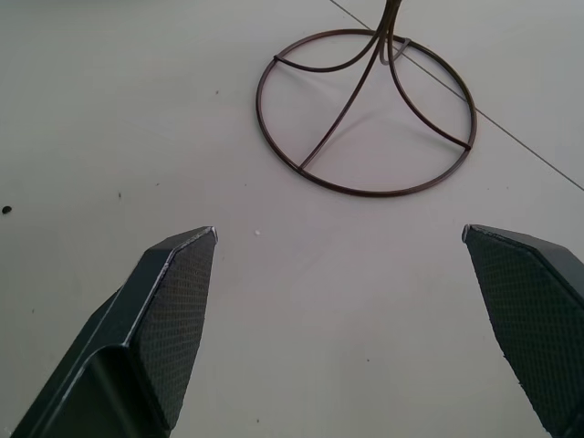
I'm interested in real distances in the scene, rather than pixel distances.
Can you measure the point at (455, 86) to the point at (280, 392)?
26.2 centimetres
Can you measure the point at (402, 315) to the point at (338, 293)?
3.7 centimetres
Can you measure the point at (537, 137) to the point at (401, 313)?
18.2 centimetres
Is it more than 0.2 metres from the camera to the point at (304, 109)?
yep
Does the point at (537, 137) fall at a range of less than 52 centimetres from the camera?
yep
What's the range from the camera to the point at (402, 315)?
19.9 centimetres
